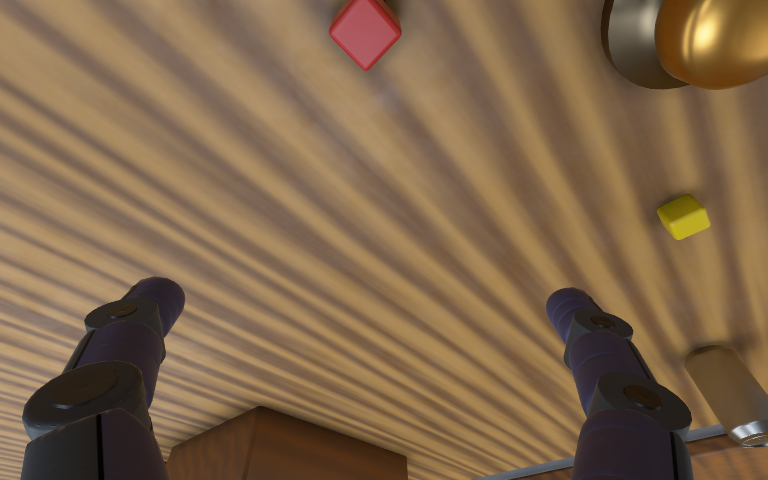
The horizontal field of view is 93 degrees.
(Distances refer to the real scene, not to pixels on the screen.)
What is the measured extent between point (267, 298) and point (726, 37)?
47.4 centimetres

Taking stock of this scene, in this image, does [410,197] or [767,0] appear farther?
[410,197]

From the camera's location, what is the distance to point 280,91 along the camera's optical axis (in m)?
0.290

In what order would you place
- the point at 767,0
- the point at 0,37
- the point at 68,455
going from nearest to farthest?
the point at 68,455
the point at 767,0
the point at 0,37

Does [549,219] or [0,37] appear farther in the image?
[549,219]

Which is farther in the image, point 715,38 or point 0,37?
point 0,37

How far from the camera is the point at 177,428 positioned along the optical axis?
0.782 m

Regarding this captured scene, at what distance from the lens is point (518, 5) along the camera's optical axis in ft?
0.825

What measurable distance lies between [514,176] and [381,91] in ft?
0.492

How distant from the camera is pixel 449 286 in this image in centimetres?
46.3

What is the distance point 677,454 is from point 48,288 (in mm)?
607

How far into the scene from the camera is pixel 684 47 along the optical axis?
0.705 feet

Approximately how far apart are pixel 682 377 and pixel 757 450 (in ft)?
1.522

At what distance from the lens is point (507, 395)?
27.23 inches

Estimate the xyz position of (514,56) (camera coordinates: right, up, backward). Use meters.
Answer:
(0.097, 0.137, -0.274)

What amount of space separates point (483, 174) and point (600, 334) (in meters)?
0.260

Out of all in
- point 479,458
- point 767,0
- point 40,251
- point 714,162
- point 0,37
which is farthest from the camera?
point 479,458

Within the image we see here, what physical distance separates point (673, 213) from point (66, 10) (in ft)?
1.736

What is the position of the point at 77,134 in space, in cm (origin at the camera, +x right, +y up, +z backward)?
(-26.1, 9.0, -31.2)

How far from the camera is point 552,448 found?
0.913 metres

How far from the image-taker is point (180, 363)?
588 mm

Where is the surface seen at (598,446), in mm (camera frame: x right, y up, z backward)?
(41, -40, -70)

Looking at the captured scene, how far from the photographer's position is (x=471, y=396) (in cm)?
69.2
